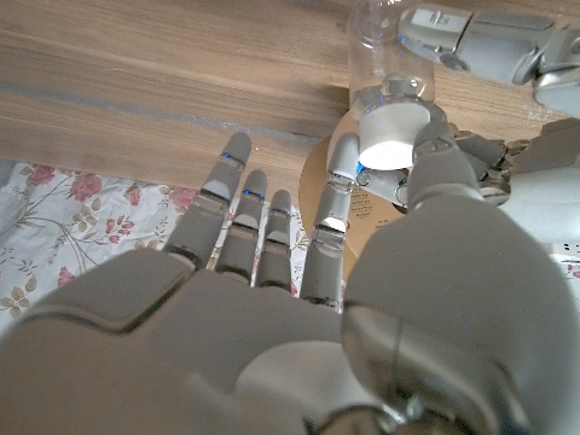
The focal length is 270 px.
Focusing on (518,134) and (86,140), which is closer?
(518,134)

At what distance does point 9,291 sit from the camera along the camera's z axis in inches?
21.06

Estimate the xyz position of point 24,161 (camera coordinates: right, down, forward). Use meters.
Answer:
(-0.547, -0.106, 0.587)

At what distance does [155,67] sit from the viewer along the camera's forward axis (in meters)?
0.316

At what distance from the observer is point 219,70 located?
30.9 centimetres

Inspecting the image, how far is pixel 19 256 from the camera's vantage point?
21.68 inches

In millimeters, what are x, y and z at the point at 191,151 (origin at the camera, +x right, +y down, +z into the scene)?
(-168, -104, 474)

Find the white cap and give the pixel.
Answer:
(386,131)

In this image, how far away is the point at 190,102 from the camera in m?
0.362

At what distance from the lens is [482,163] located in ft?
0.549

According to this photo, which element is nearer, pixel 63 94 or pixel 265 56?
pixel 265 56

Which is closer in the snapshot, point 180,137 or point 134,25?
point 134,25

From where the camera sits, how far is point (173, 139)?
1.461 feet

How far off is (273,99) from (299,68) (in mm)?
57

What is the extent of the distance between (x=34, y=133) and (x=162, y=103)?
28.3cm

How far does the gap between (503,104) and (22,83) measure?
59.4 centimetres

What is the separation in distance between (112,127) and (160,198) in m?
0.209

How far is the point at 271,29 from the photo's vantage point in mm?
258
